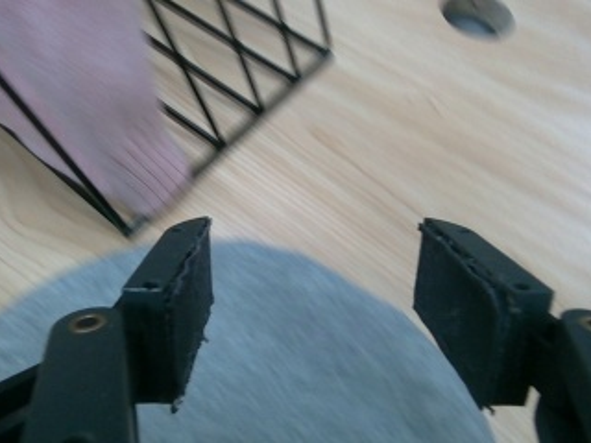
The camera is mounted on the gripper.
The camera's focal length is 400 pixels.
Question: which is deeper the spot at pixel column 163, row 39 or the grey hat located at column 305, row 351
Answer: spot at pixel column 163, row 39

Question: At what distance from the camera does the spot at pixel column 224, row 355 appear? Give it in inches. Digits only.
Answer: 6.2

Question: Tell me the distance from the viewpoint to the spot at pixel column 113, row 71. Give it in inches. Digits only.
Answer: 5.2

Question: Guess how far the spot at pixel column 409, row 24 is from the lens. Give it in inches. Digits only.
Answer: 10.4

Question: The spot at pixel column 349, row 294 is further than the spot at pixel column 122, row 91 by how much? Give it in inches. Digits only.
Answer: 1.2

